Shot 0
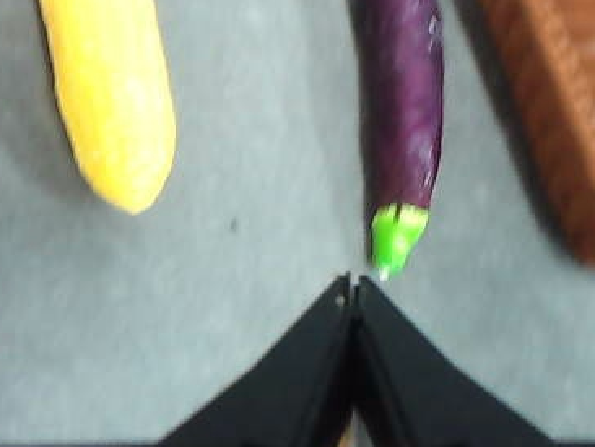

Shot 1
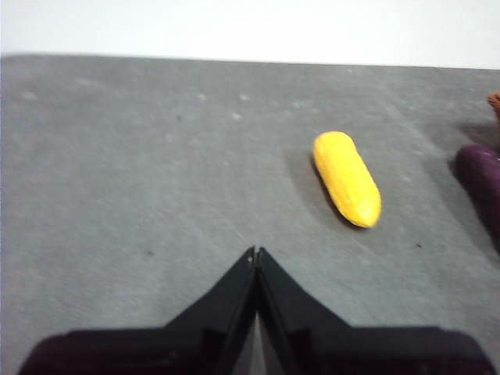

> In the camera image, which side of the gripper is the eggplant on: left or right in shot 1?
right
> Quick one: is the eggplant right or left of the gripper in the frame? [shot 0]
right
